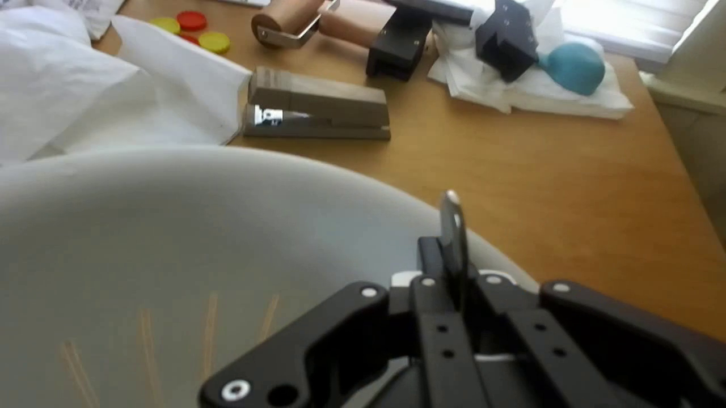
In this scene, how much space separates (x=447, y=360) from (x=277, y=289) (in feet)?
0.389

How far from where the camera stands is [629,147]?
47.6 cm

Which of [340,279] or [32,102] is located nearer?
[340,279]

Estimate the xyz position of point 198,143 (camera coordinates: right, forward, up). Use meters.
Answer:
(-0.148, 0.368, 0.056)

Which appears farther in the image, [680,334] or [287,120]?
[287,120]

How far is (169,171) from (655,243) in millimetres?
418

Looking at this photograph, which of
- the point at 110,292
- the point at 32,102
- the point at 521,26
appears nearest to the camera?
the point at 110,292

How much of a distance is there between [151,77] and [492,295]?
37.8 cm

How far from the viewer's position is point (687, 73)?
2.049 ft

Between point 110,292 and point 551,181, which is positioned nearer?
point 110,292

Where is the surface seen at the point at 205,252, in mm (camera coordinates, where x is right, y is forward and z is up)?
(-71, 184, -20)

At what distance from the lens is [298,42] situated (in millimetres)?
458

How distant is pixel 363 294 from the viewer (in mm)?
116

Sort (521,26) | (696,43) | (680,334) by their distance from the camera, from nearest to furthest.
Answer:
(680,334), (521,26), (696,43)

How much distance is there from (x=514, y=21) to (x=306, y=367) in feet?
1.573

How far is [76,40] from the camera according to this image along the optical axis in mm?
389

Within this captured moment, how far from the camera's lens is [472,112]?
0.466 m

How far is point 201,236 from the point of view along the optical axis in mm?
182

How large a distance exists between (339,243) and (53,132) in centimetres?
28.9

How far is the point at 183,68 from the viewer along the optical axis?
393 mm

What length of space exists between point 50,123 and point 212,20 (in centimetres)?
23.6

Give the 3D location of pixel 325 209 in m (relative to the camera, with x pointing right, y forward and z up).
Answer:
(-0.018, 0.185, -0.002)

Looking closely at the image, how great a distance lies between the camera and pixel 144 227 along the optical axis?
17.4cm
